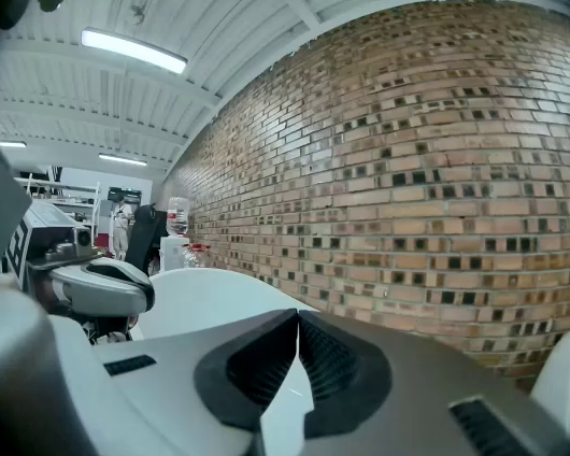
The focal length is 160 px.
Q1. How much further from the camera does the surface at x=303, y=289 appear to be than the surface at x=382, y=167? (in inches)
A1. ~8.2 inches

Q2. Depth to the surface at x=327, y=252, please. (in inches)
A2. ~26.8 inches

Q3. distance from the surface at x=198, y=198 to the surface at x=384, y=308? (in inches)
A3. ~80.3 inches

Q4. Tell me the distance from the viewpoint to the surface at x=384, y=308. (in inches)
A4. ~19.7 inches

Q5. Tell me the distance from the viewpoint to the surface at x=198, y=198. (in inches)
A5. ~71.9 inches

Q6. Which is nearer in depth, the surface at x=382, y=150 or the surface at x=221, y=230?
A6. the surface at x=382, y=150

